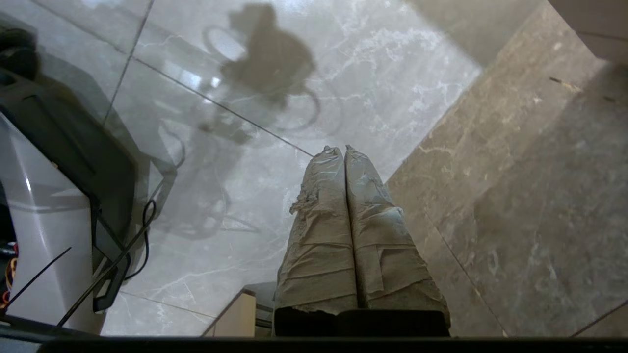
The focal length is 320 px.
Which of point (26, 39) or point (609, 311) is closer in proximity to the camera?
point (609, 311)

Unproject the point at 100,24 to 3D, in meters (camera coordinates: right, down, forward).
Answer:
(-0.348, -0.245, 0.504)

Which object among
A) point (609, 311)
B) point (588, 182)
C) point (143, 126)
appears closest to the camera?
point (609, 311)

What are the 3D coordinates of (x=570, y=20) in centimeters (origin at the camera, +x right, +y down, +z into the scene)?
(31.3, -19.1, 38.2)

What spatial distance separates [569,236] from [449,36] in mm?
394

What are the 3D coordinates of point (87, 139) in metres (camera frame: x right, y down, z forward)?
(-0.342, -0.055, 0.468)

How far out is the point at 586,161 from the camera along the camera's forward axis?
401 mm

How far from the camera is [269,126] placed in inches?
24.90

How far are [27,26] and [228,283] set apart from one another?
26.24 inches

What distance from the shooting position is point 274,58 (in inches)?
22.21

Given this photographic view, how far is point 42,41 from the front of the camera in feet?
1.659

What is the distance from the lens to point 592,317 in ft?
1.091

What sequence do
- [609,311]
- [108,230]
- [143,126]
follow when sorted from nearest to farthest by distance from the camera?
[609,311] < [108,230] < [143,126]

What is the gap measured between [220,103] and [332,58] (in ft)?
0.744

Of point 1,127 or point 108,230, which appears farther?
point 108,230

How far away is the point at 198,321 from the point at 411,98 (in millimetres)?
823

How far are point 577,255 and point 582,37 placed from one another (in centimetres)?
27.4

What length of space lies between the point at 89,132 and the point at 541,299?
0.675m

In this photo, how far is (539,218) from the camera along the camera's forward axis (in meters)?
0.422

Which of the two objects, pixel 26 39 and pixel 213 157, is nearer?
pixel 26 39

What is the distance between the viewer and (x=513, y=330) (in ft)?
1.279

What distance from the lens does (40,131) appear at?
0.360 metres

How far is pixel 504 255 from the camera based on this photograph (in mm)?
441
